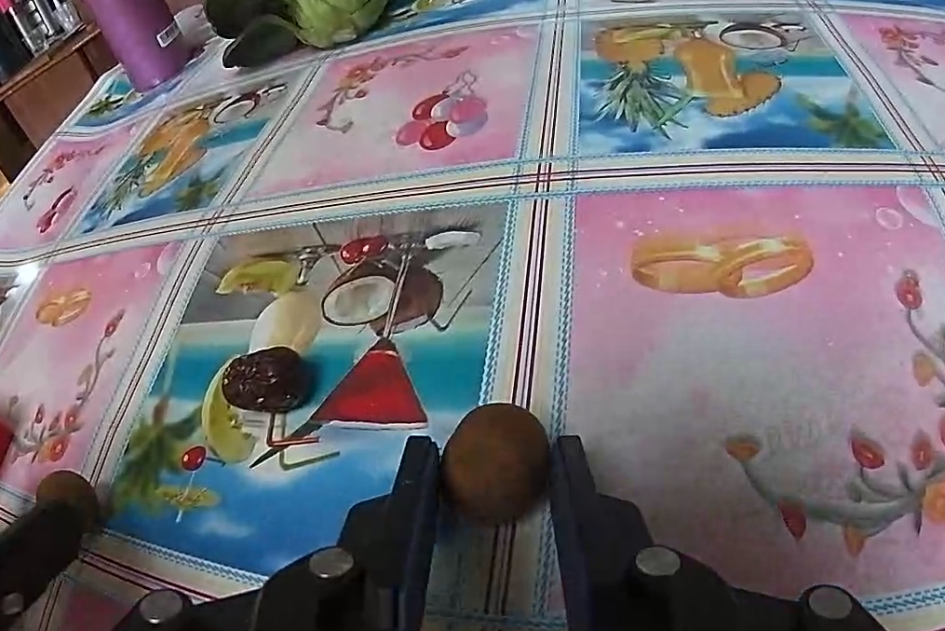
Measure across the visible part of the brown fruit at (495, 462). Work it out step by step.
Physical size ≈ 2.7 cm
Endpoints: (491, 525), (499, 403)
Size in pixels = √((499 - 491)² + (525 - 403)²) = 122 px
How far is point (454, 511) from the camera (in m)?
0.13
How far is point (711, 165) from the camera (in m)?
0.18
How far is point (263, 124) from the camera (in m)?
0.28
